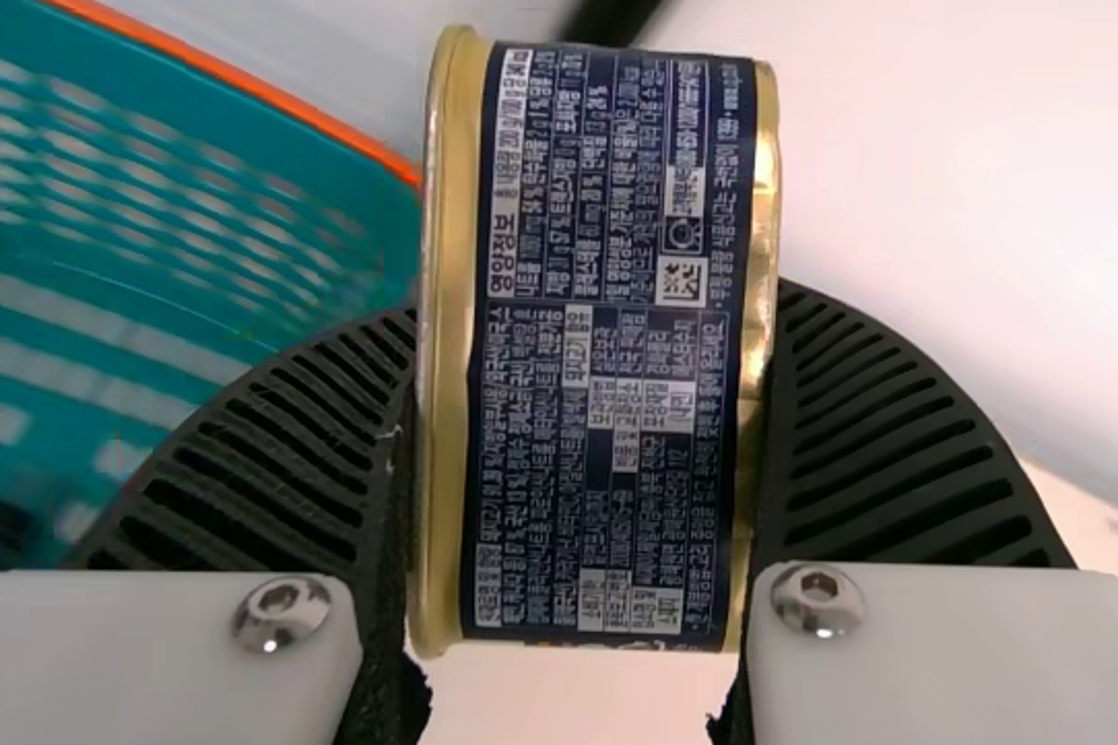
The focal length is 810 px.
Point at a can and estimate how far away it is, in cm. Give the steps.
Location: (603, 182)
Endpoints: (584, 644), (606, 50)
Apparent size = √((606 − 584)² + (644 − 50)²) = 594 px
Actual size ≈ 7.9 cm
Distance from the camera = focal length × actual size / apparent size = 810 × 7.9 / 594 = 10.8 cm
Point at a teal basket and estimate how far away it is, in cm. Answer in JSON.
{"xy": [186, 223], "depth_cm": 44.8}
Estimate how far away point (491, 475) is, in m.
0.10
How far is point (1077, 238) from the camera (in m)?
0.53
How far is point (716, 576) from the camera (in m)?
0.11
